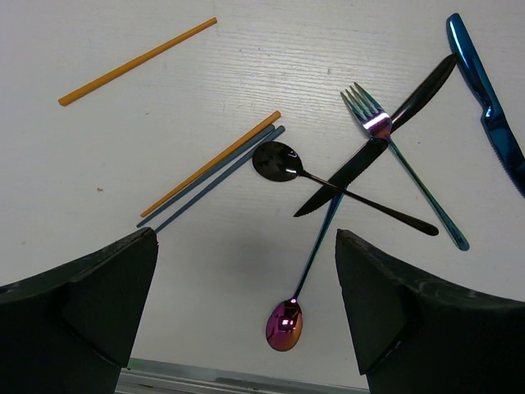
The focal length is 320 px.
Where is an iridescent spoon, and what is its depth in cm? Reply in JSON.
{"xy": [285, 320], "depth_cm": 34.6}
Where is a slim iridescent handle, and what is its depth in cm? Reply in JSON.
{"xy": [460, 241], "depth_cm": 33.6}
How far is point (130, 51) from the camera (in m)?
0.331
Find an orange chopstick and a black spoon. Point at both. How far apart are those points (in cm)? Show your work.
Orange chopstick: at (80, 92), depth ≈ 34.2 cm
Black spoon: at (276, 160), depth ≈ 32.1 cm
Offset in the image plane ≈ 22.1 cm
Depth offset = 34.2 − 32.1 = 2.1 cm
Total distance = √(offset in the image plane² + depth offset²) = √(22.1² + 2.1²) = 22.2 cm
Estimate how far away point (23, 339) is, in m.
0.066
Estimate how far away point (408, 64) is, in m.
0.311
